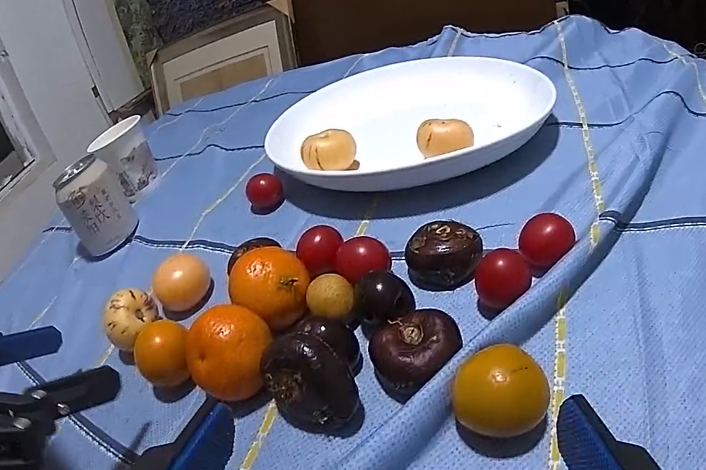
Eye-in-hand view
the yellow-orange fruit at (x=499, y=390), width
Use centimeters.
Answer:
about 3.7 centimeters
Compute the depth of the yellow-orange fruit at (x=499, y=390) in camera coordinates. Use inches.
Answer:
about 6.0 inches
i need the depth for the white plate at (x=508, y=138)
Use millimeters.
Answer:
about 272 millimeters
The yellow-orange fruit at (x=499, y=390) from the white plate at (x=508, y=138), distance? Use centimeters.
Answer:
about 18.4 centimeters
